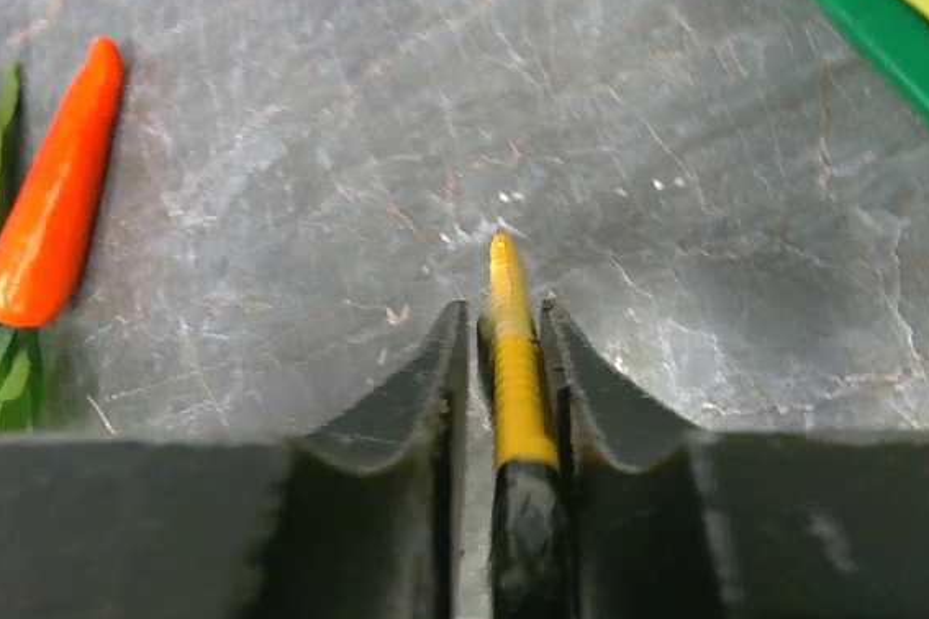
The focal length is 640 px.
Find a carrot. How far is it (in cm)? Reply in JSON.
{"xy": [46, 234], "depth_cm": 36.3}
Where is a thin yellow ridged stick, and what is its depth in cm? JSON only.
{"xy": [523, 438], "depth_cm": 9.7}
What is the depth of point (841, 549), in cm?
3.1
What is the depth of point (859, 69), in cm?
19.0
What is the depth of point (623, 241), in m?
0.224
